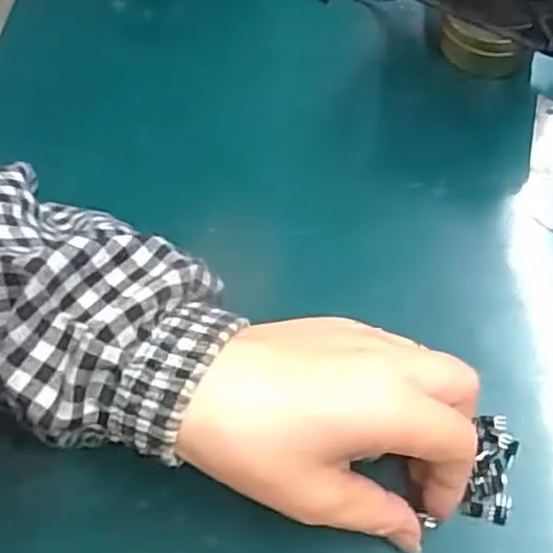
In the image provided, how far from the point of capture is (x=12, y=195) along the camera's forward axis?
303mm

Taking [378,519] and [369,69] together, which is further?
[369,69]

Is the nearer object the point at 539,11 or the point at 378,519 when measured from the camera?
the point at 378,519

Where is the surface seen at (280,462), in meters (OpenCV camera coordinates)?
(0.002, 0.066, 0.254)

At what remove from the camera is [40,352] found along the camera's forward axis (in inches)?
10.48

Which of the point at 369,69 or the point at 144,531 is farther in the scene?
the point at 369,69

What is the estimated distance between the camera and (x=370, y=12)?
1.529 ft

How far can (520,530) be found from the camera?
0.979 feet

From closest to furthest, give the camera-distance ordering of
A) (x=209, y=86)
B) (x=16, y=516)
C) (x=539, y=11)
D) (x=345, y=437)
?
(x=345, y=437) → (x=16, y=516) → (x=539, y=11) → (x=209, y=86)

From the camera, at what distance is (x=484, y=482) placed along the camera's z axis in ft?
1.006

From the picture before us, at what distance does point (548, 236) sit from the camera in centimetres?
36.4

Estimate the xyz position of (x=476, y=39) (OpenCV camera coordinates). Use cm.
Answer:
(12.4, -14.8, 40.2)

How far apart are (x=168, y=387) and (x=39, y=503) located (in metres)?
0.118

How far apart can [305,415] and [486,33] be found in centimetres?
27.5

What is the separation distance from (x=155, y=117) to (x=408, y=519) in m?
0.365

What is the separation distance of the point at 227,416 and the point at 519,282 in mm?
181

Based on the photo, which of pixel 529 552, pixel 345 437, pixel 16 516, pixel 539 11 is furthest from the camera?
pixel 539 11

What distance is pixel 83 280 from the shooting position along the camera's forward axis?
270 mm

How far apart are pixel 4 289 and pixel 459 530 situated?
0.212 meters

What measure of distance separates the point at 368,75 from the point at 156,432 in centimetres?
30.9

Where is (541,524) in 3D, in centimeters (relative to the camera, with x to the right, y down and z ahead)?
(11.7, 10.8, 29.9)

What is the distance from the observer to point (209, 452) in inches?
10.05

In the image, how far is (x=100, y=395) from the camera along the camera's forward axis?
26.0cm
